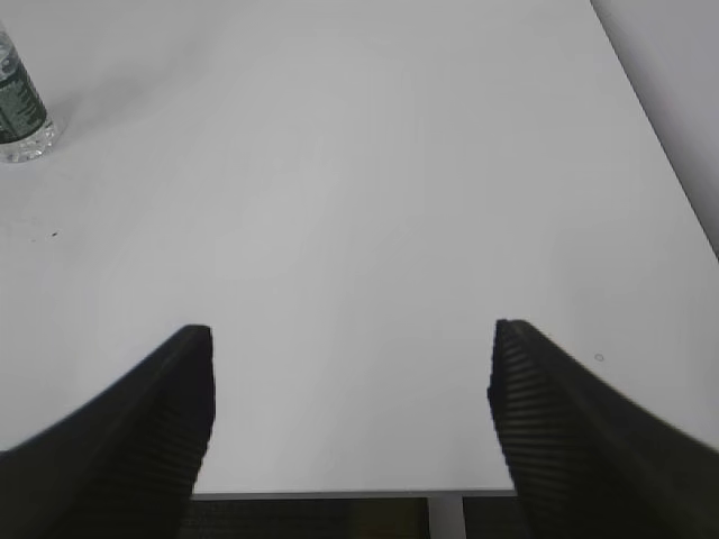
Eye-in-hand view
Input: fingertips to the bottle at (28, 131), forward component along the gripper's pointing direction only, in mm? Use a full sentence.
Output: Along the gripper's pointing direction, the bottle at (28, 131) lies ahead of the fingertips by 353 mm.
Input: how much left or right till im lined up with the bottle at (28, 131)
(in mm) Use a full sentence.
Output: The side offset from the fingertips to the bottle at (28, 131) works out to 257 mm left.
